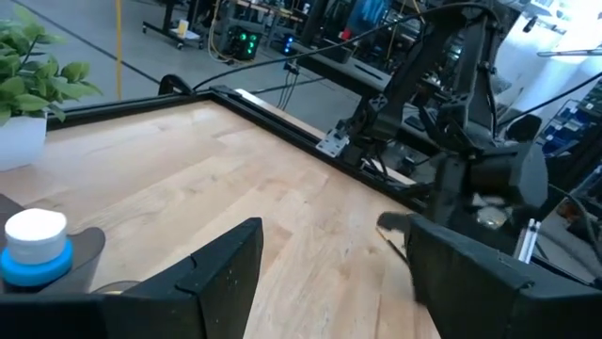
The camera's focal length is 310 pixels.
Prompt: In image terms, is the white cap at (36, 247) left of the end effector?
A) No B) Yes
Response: B

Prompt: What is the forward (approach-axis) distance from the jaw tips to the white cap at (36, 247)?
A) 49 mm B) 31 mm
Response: A

